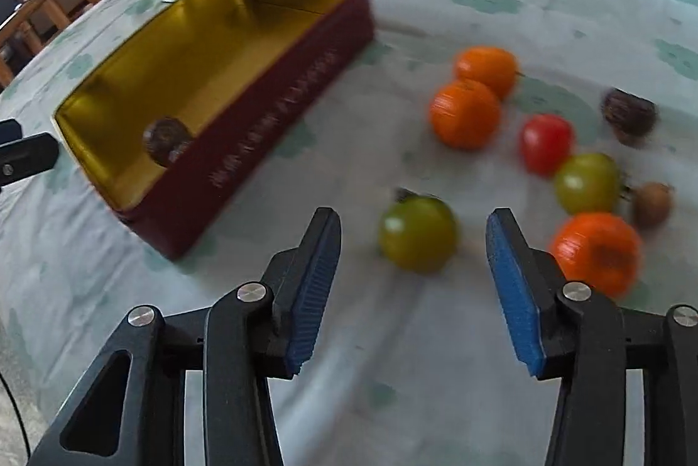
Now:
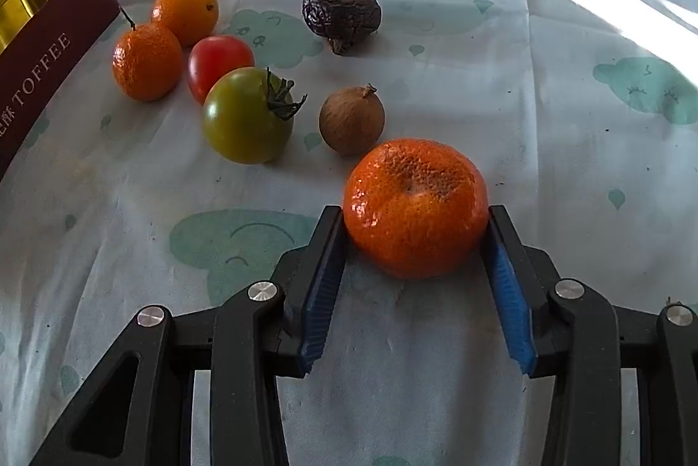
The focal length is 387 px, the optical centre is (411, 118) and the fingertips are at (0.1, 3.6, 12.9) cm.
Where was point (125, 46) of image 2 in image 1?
[458, 100]
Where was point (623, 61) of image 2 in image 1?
out of view
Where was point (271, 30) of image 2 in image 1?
[565, 107]
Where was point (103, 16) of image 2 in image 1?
[366, 39]
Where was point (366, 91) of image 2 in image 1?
[666, 188]
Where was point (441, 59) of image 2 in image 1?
[686, 160]
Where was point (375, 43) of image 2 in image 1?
[647, 139]
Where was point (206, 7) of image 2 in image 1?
[515, 73]
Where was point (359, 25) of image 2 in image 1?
[645, 126]
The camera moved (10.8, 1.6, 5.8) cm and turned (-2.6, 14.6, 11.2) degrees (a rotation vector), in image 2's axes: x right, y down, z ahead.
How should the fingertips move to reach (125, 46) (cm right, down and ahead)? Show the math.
Match in image 1: (458, 100)
Lens distortion: too large to triangulate
Depth ≈ 14.7 cm
Right of the camera ≈ -13.8 cm
Down from the camera ≈ -3.5 cm
From the fingertips = (right, down, depth) − fingertips = (-13.8, -3.5, 14.7) − (0.1, 3.6, 12.9) = (-13.9, -7.1, 1.8) cm
Between the fingers? no
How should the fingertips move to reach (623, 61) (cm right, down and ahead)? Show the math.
Match in image 1: out of view, so can't triangulate
Depth ≈ 17.9 cm
Right of the camera ≈ 11.1 cm
Down from the camera ≈ -3.0 cm
From the fingertips = (right, down, depth) − fingertips = (11.1, -3.0, 17.9) − (0.1, 3.6, 12.9) = (11.0, -6.6, 5.0) cm
Between the fingers? no
